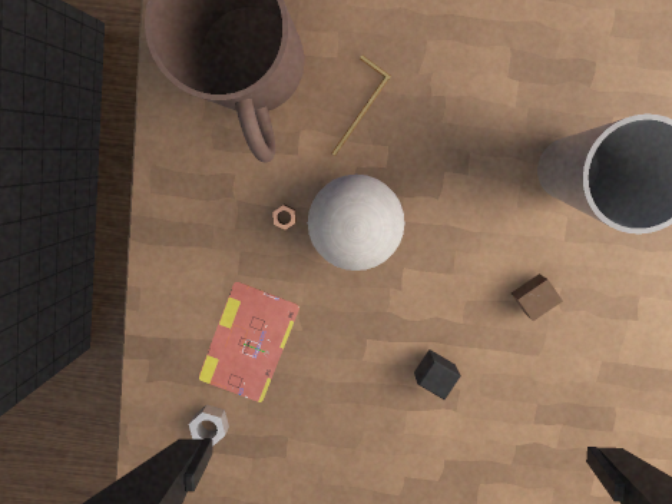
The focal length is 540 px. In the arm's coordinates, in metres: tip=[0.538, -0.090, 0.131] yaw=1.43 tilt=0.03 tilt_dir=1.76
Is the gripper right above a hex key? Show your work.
Hex key: pixel (367, 105)
Going straight down, the gripper lands at: (368, 268)
Error right in the picture ~ -0.001 m
Error up in the picture ~ 0.111 m
Picture right, in the arm's axes = (cos(yaw), sin(yaw)) = (cos(1.43), sin(1.43)) = (0.140, 0.990)
Picture up, in the arm's axes = (-sin(yaw), cos(yaw)) = (-0.990, 0.140)
Move = error right * picture right + error up * picture up = -0.001 * (0.140, 0.990) + 0.111 * (-0.990, 0.140) = (-0.110, 0.015) m
Target = tip + move = (0.538, -0.090) + (-0.110, 0.015) = (0.428, -0.075) m
Length of the move = sqrt((-0.110)**2 + 0.015**2) = 0.111 m
Lined up (within 0.02 m)? 0.111 >= 0.02, so no
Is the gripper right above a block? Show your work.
Block: pixel (436, 374)
Going straight down, the gripper lands at: (368, 268)
Error right in the picture ~ 0.051 m
Error up in the picture ~ -0.085 m
Picture right, in the arm's axes = (cos(yaw), sin(yaw)) = (cos(1.43), sin(1.43)) = (0.140, 0.990)
Picture up, in the arm's axes = (-sin(yaw), cos(yaw)) = (-0.990, 0.140)
Move = error right * picture right + error up * picture up = 0.051 * (0.140, 0.990) + (-0.085) * (-0.990, 0.140) = (0.091, 0.039) m
Target = tip + move = (0.538, -0.090) + (0.091, 0.039) = (0.629, -0.051) m
Length of the move = sqrt(0.091**2 + 0.039**2) = 0.099 m
Lined up (within 0.02 m)? 0.099 >= 0.02, so no
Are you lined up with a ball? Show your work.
Ball: pixel (356, 222)
Going straight down, the gripper lands at: (368, 268)
Error right in the picture ~ -0.009 m
Error up in the picture ~ 0.034 m
Picture right, in the arm's axes = (cos(yaw), sin(yaw)) = (cos(1.43), sin(1.43)) = (0.140, 0.990)
Picture up, in the arm's axes = (-sin(yaw), cos(yaw)) = (-0.990, 0.140)
Move = error right * picture right + error up * picture up = -0.009 * (0.140, 0.990) + 0.034 * (-0.990, 0.140) = (-0.035, -0.004) m
Target = tip + move = (0.538, -0.090) + (-0.035, -0.004) = (0.503, -0.094) m
Length of the move = sqrt((-0.035)**2 + (-0.004)**2) = 0.035 m
Lined up (within 0.02 m)? 0.035 >= 0.02, so no
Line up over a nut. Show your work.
Nut: pixel (281, 224)
Going straight down, the gripper lands at: (368, 268)
Error right in the picture ~ -0.063 m
Error up in the picture ~ 0.024 m
Picture right, in the arm's axes = (cos(yaw), sin(yaw)) = (cos(1.43), sin(1.43)) = (0.140, 0.990)
Picture up, in the arm's axes = (-sin(yaw), cos(yaw)) = (-0.990, 0.140)
Move = error right * picture right + error up * picture up = -0.063 * (0.140, 0.990) + 0.024 * (-0.990, 0.140) = (-0.033, -0.059) m
Target = tip + move = (0.538, -0.090) + (-0.033, -0.059) = (0.505, -0.149) m
Length of the move = sqrt((-0.033)**2 + (-0.059)**2) = 0.068 m
Already lined up (within 0.02 m)? 0.068 >= 0.02, so no
